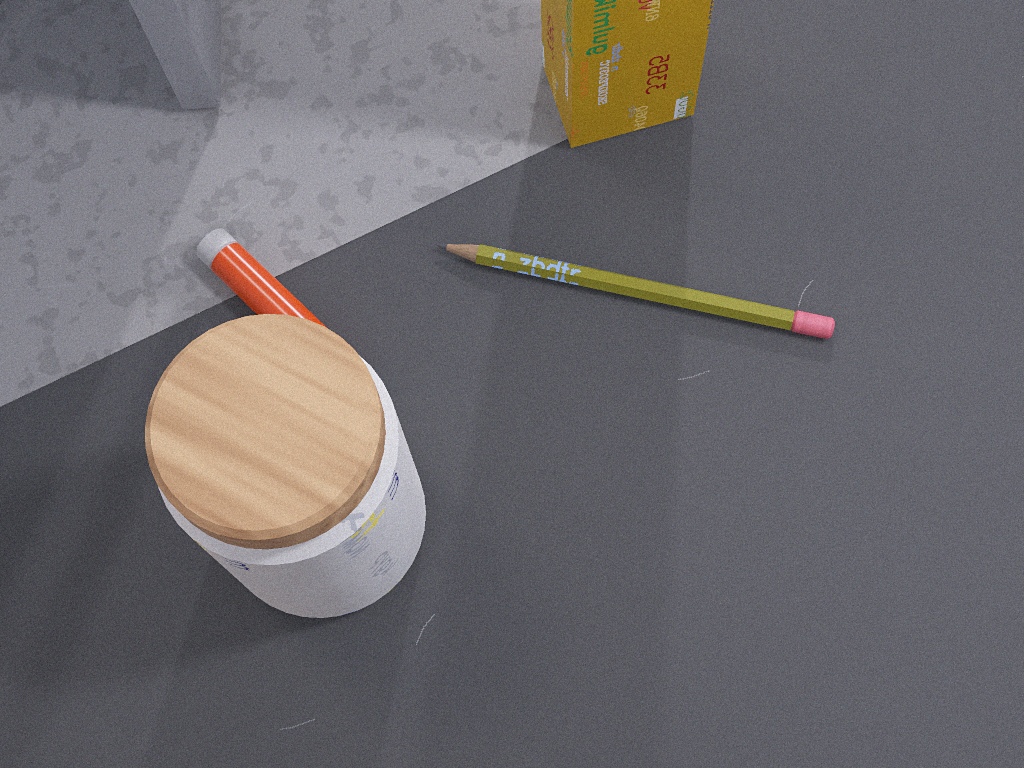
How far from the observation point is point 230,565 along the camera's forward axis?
15.14 inches

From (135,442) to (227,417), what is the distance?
126 mm

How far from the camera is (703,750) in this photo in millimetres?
436

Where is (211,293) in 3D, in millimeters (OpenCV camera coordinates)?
(-106, -32, 492)

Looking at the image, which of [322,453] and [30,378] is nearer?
[322,453]

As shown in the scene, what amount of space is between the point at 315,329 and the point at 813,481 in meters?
0.185

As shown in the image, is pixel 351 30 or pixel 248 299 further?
pixel 351 30

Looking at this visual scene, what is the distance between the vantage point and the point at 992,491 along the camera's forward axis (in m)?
0.460

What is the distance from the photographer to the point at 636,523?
1.510 ft

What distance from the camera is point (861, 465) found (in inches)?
18.29

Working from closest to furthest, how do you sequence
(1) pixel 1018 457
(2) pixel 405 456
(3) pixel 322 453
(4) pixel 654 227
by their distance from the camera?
(3) pixel 322 453, (2) pixel 405 456, (1) pixel 1018 457, (4) pixel 654 227

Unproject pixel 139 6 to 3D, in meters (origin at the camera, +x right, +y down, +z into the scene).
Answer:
(-0.121, -0.123, 0.453)

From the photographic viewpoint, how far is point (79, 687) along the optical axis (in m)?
0.448

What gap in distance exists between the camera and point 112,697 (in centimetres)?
44.7

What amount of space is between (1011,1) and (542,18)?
7.10 inches

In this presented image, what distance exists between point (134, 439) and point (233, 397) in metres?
0.126

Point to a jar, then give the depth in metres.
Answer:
(287,464), 0.358 metres

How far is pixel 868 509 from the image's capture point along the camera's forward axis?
1.507 ft
